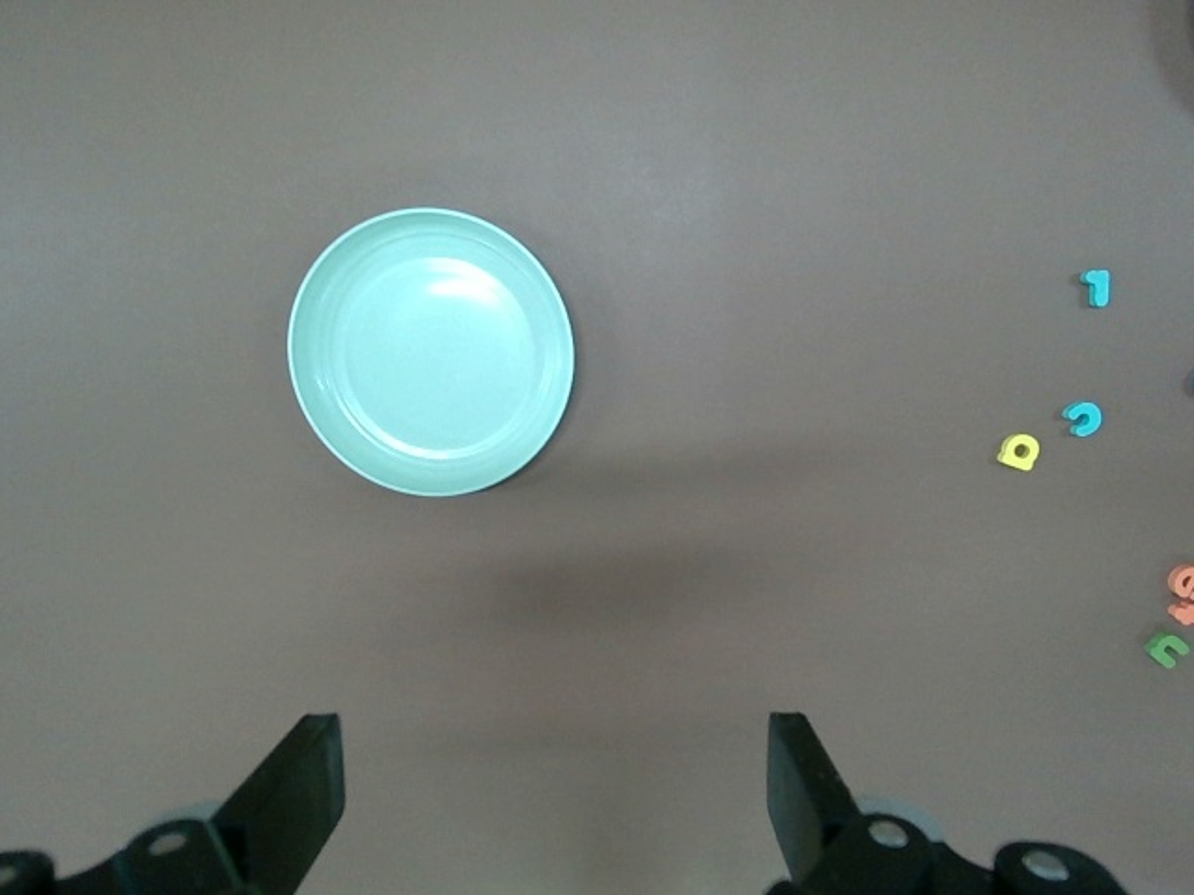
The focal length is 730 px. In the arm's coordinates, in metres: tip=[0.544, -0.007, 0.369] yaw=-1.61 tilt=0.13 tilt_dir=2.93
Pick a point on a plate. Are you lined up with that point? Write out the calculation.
Plate: pixel (430, 345)
Spot straight below the gripper: (600, 430)
Error right in the image: about -0.121 m
Error up in the image: about 0.063 m
Image right, in the arm's axes = (cos(yaw), sin(yaw)) = (cos(-1.61), sin(-1.61)) = (-0.039, -0.999)
Image up, in the arm's axes = (-sin(yaw), cos(yaw)) = (0.999, -0.039)
Move = error right * image right + error up * image up = -0.121 * (-0.039, -0.999) + 0.063 * (0.999, -0.039) = (0.068, 0.118) m
Target = tip + move = (0.544, -0.007) + (0.068, 0.118) = (0.612, 0.111) m
Distance to move = sqrt(0.068^2 + 0.118^2) = 0.136 m
Lined up (within 0.02 m)? 0.136 >= 0.02, so no
